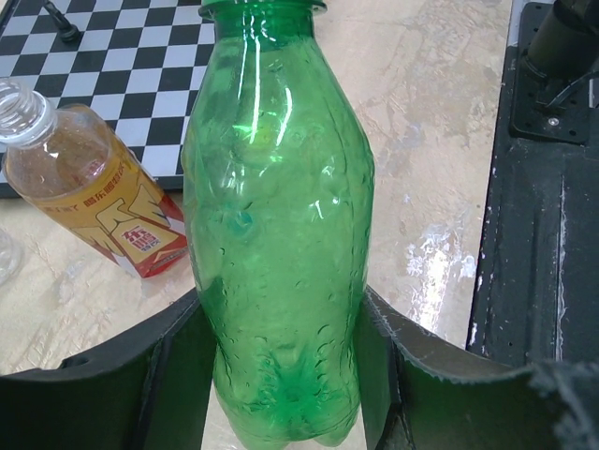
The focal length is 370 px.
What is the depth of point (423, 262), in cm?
31.6
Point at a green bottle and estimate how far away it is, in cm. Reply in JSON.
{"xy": [279, 166], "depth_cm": 8.5}
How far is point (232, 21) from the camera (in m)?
0.08
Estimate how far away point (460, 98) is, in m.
0.39
